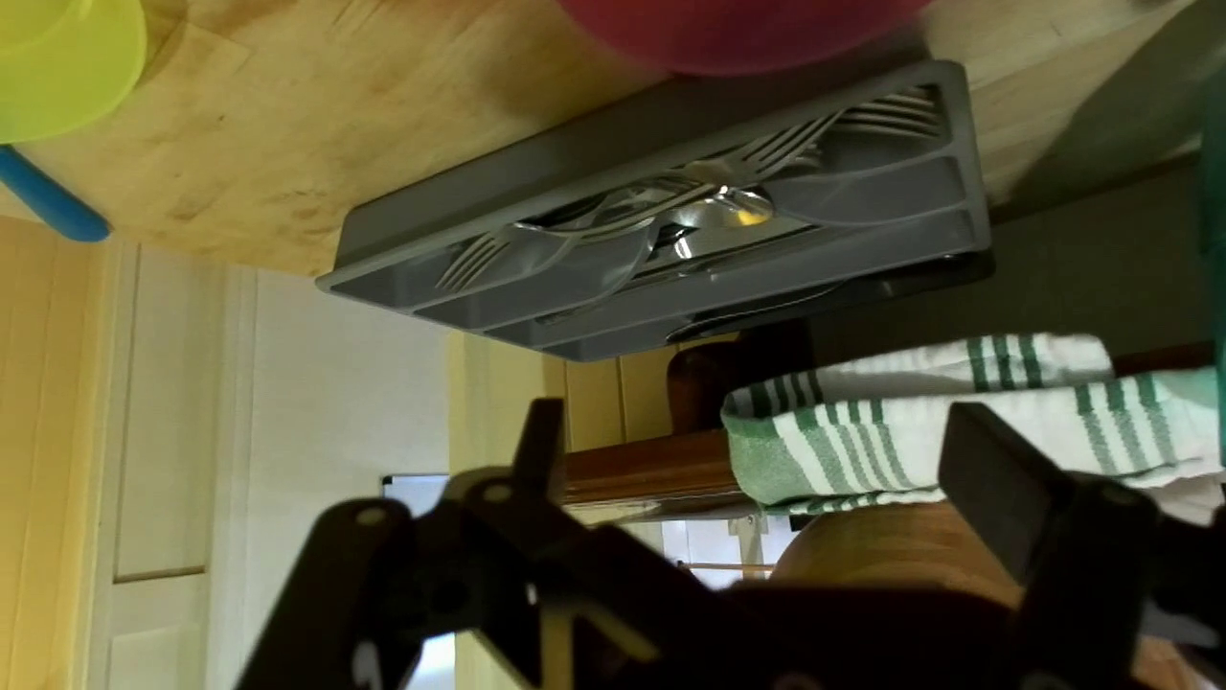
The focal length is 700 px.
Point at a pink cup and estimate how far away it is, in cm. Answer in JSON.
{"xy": [747, 34], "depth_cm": 12.9}
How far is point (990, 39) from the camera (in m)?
0.278
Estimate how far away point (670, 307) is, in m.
0.465
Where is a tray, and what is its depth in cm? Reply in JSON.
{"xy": [517, 177], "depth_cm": 31.0}
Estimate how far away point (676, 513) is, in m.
0.567
